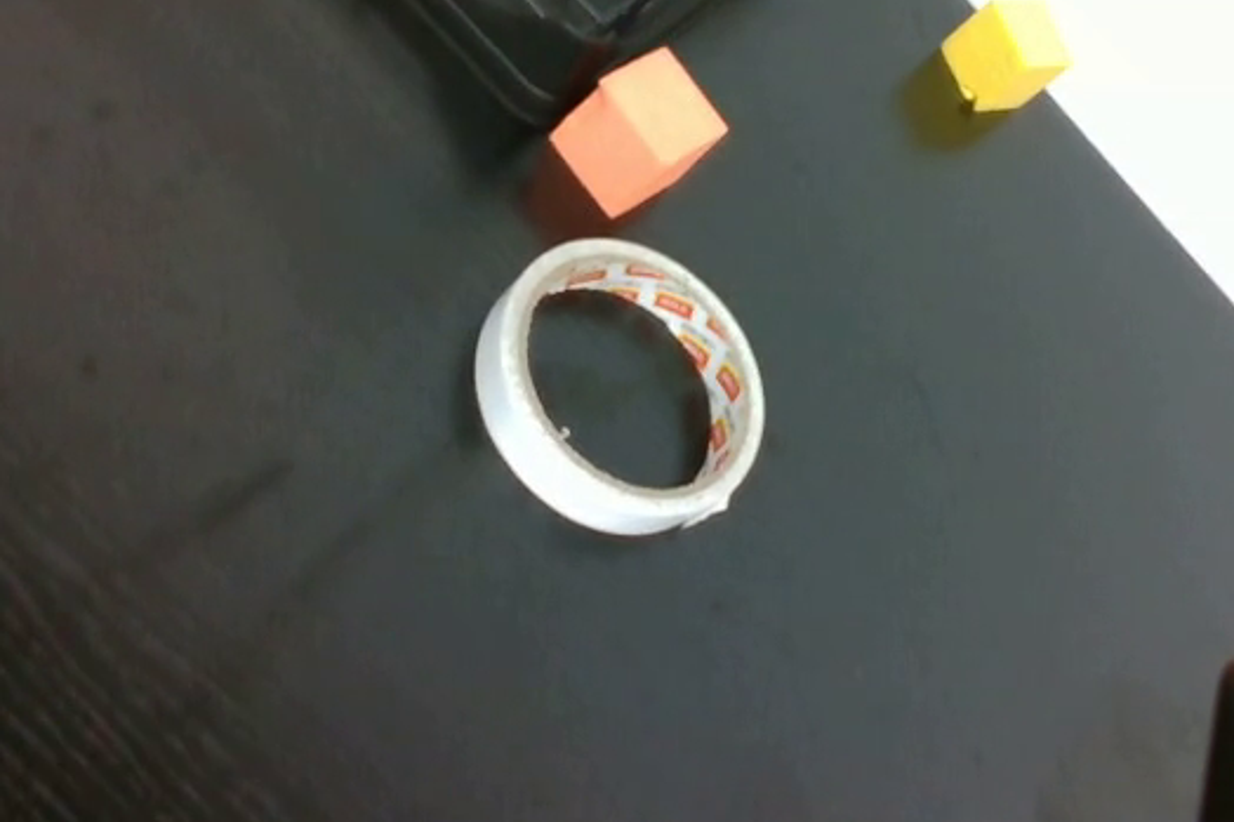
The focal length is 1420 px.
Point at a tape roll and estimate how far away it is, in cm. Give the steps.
Pixel: (629, 272)
Edges: (513, 282), (729, 499)
Size in pixels = sqrt((729 - 513)^2 + (499 - 282)^2) = 306 px
Physical size ≈ 9.7 cm
Distance from the camera = focal length * physical size / size in pixels = 1420 * 9.7 / 306 = 45.0 cm
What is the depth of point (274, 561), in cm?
38.1
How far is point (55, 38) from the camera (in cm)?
40.8
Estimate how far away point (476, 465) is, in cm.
43.1
